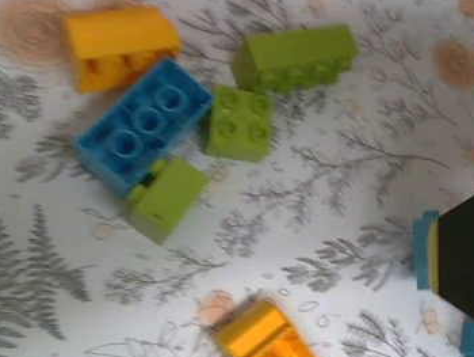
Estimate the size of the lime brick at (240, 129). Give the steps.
True size ~ 3.6 cm
Edge pixels: (235, 159), (247, 91)
Size in pixels = sqrt((247 - 235)**2 + (159 - 91)**2) = 69 px
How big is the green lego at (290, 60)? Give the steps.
True size ~ 6.9 cm
Edge pixels: (231, 68), (356, 53)
Size in pixels = sqrt((356 - 231)**2 + (68 - 53)**2) = 126 px
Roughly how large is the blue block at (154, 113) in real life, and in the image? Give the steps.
True size ~ 6.6 cm
Edge pixels: (95, 174), (191, 76)
Size in pixels = sqrt((191 - 95)**2 + (174 - 76)**2) = 137 px
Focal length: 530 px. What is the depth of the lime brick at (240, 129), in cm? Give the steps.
Depth = focal length * true size / size in pixels = 530 * 3.6 / 69 = 27.7 cm
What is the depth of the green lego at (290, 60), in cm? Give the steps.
Depth = focal length * true size / size in pixels = 530 * 6.9 / 126 = 29.0 cm
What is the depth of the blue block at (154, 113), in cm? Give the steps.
Depth = focal length * true size / size in pixels = 530 * 6.6 / 137 = 25.5 cm
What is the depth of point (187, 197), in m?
0.234
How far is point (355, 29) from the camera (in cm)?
33.7
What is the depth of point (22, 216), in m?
0.234
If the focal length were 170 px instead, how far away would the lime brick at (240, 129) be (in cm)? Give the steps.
Depth = focal length * true size / size in pixels = 170 * 3.6 / 69 = 8.9 cm
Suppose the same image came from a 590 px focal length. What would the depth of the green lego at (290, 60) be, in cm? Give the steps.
Depth = focal length * true size / size in pixels = 590 * 6.9 / 126 = 32.3 cm
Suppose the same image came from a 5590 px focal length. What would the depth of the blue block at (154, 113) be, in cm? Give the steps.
Depth = focal length * true size / size in pixels = 5590 * 6.6 / 137 = 269.3 cm
